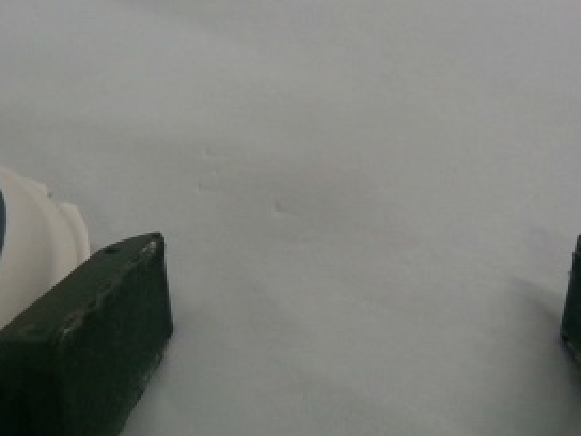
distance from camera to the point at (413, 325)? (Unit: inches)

3.9 inches

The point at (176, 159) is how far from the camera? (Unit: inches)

4.9 inches

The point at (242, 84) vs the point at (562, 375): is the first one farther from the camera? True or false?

true

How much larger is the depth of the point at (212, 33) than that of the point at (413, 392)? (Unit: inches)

2.3 inches

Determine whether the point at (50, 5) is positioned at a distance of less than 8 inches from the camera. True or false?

true

